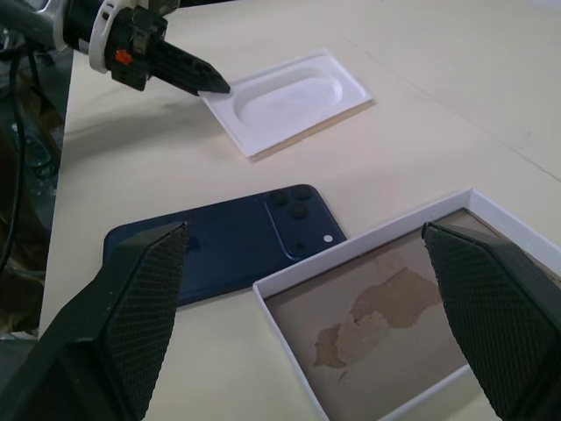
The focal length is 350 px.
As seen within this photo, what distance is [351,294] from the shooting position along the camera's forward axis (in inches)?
7.99

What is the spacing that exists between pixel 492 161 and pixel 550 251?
9.7 cm

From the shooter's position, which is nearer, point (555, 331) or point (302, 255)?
point (555, 331)

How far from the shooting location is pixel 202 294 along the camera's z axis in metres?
0.209

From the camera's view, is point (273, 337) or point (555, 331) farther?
point (273, 337)

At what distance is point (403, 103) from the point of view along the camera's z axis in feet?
1.166

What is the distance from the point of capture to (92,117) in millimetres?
383

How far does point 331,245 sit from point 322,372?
0.081 m

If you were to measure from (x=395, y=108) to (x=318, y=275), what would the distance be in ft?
0.724

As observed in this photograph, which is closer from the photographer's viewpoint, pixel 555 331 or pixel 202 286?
pixel 555 331

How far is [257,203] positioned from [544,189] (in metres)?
0.209

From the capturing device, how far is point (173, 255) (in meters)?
0.089

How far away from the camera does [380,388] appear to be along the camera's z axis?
162mm

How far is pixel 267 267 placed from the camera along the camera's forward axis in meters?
0.217

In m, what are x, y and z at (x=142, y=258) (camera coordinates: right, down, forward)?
(-0.028, 0.010, 0.072)

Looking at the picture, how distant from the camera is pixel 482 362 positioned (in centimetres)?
7.5

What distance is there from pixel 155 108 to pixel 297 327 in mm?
302

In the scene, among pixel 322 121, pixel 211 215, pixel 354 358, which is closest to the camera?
pixel 354 358

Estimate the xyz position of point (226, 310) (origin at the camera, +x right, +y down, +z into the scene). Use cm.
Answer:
(-2.9, 5.9, 20.2)

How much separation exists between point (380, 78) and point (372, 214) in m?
0.225

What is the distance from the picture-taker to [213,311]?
20.2cm

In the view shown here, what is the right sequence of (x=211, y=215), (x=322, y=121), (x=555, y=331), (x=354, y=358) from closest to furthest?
(x=555, y=331)
(x=354, y=358)
(x=211, y=215)
(x=322, y=121)

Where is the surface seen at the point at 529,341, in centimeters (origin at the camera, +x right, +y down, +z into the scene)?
(4.5, 2.4, 6.1)
